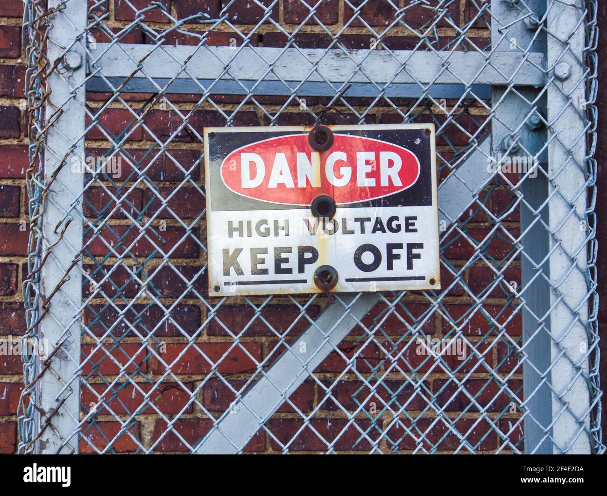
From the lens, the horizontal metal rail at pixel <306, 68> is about 1.26 meters away.
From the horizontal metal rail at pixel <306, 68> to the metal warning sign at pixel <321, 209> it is 0.22 meters.
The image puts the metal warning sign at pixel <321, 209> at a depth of 1.23 meters.
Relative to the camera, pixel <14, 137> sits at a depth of 1.53 meters.
